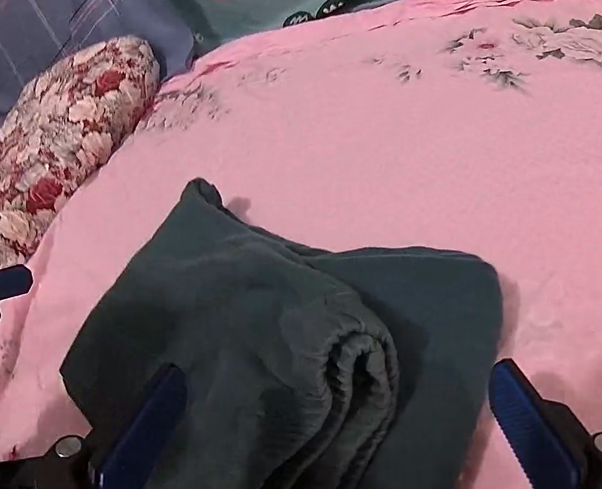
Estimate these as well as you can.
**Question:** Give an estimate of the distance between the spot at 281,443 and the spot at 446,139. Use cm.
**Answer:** That's roughly 23.9 centimeters.

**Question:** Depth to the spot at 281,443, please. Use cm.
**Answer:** Estimated at 13.7 centimeters.

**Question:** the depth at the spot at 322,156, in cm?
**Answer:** 32.7 centimeters.

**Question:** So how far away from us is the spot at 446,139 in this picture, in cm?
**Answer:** Close to 27.0 centimeters.

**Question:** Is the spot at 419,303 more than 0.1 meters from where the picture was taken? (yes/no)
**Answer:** yes

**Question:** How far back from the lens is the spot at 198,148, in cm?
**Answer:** About 47.4 centimeters from the camera.

